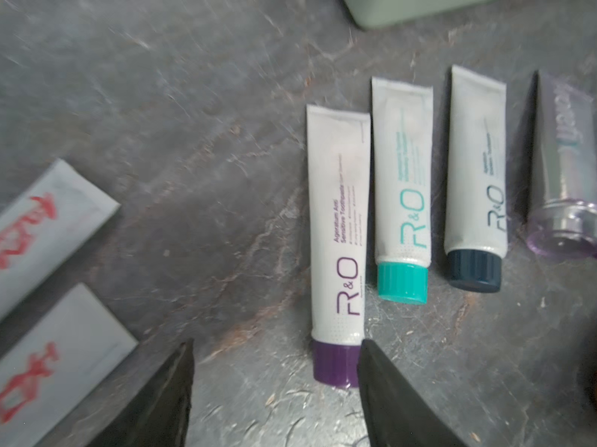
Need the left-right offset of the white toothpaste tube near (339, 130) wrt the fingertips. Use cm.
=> Right 4.8cm.
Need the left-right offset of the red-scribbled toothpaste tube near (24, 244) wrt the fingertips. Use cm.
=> Left 13.8cm.
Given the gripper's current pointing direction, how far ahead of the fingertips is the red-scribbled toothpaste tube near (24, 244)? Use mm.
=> 57mm.
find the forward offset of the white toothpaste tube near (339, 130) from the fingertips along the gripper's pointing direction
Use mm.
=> 123mm.
